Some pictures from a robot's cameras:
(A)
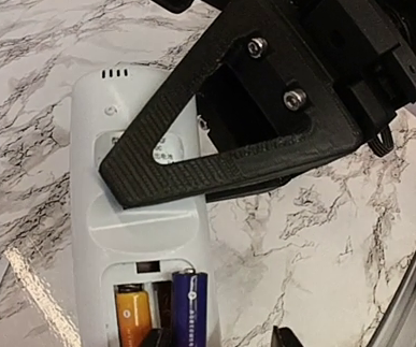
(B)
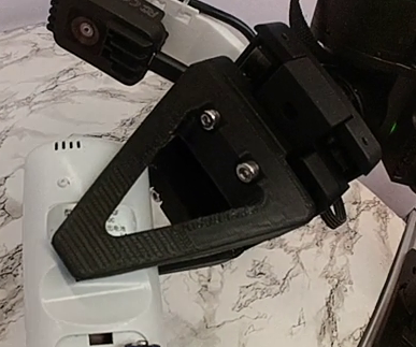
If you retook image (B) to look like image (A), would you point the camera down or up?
down

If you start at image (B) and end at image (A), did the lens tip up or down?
down

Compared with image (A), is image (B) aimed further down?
no

